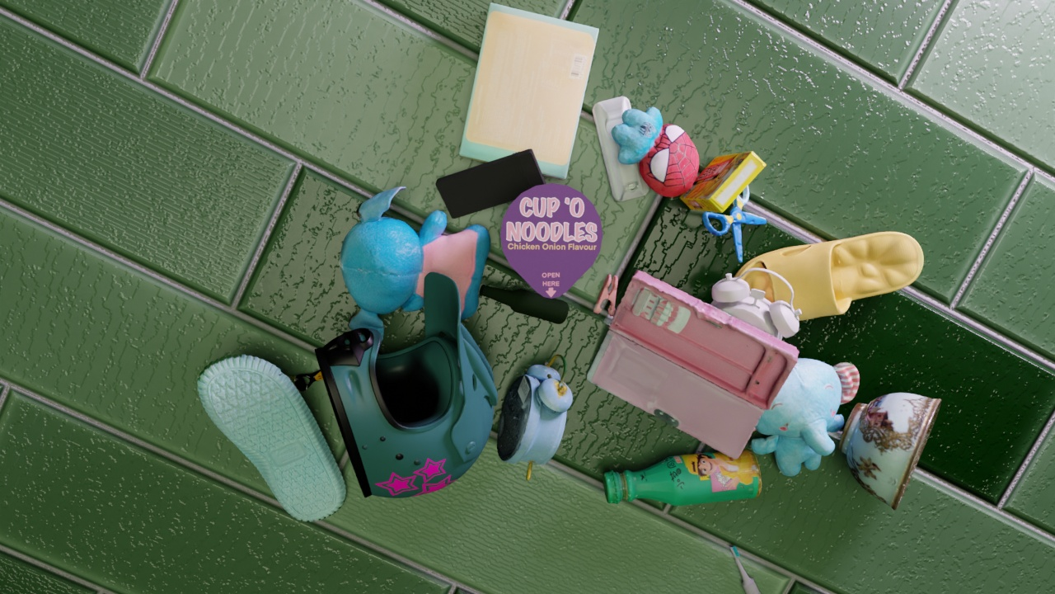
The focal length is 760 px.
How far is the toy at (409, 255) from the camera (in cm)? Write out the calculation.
Edges: (339, 260), (486, 260)
Actual size: about 19.0 cm
Size in pixels = 486 - 339 = 147 px
Distance from the camera = focal length * actual size / size in pixels = 760 * 19.0 / 147 = 98.2 cm
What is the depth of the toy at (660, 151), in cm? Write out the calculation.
Edges: (621, 116), (696, 179)
Actual size: about 12.6 cm
Size in pixels = sqrt((696 - 621)^2 + (179 - 116)^2) = 98 px
Distance from the camera = focal length * actual size / size in pixels = 760 * 12.6 / 98 = 97.7 cm
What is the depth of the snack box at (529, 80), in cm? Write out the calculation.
Edges: (524, 11), (491, 161)
Actual size: about 19.7 cm
Size in pixels = sqrt((524 - 491)^2 + (161 - 11)^2) = 154 px
Distance from the camera = focal length * actual size / size in pixels = 760 * 19.7 / 154 = 97.2 cm
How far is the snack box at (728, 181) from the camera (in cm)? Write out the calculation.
Edges: (750, 151), (696, 210)
Actual size: about 10.0 cm
Size in pixels = sqrt((750 - 696)^2 + (210 - 151)^2) = 80 px
Distance from the camera = focal length * actual size / size in pixels = 760 * 10.0 / 80 = 95.0 cm
